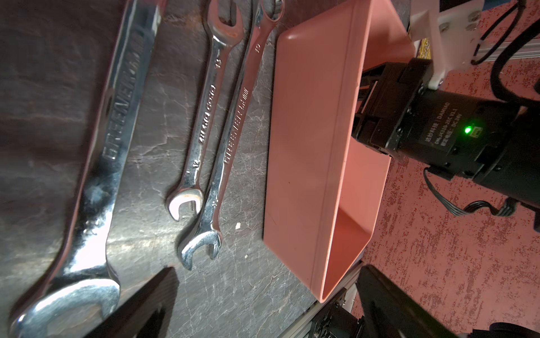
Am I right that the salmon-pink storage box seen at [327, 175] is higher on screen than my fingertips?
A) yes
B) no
A
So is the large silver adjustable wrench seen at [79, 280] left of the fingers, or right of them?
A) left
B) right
A
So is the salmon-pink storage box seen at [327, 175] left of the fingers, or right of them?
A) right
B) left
A
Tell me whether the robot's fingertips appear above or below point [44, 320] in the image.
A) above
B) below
A
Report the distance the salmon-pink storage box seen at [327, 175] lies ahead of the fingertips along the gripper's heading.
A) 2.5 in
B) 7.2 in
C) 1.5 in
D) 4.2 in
A
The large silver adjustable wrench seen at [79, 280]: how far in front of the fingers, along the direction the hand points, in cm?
0.7 cm
